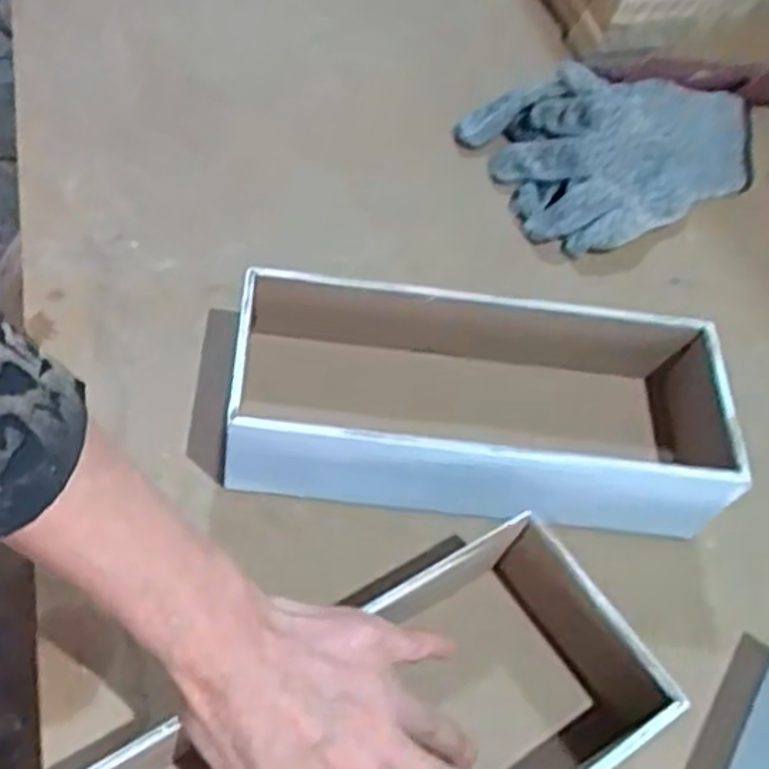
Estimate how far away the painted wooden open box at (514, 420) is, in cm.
48.4
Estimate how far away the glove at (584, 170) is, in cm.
62.6
